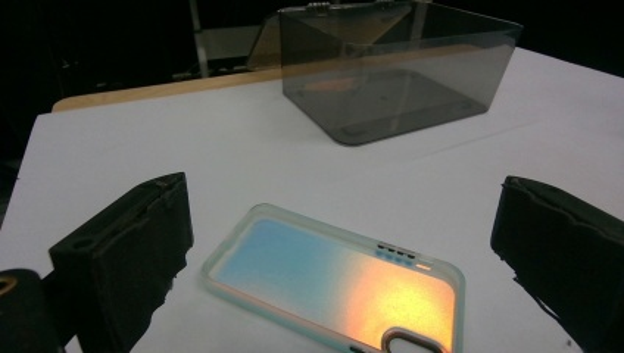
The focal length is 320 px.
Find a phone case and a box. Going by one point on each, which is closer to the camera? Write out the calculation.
Phone case: pixel (334, 283), depth ≈ 19.6 cm
Box: pixel (398, 69), depth ≈ 28.8 cm
Depths: 19.6 < 28.8
Closer to the camera: phone case
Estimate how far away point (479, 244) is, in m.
0.224
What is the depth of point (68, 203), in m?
0.243
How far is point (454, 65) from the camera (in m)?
0.320
